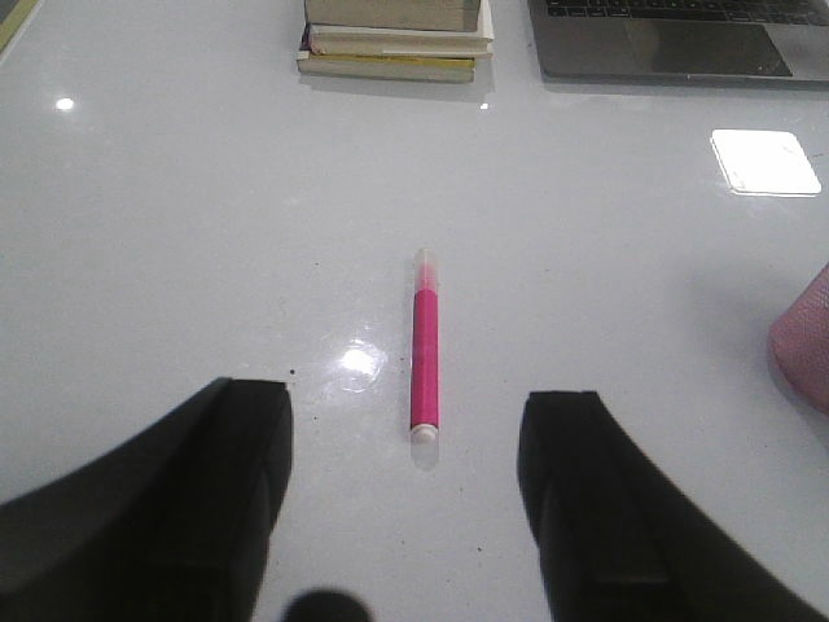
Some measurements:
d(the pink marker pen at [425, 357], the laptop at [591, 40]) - 38.1 cm
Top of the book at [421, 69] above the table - 1.6 cm
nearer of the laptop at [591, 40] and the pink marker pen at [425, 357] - the pink marker pen
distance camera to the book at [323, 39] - 54.3 cm
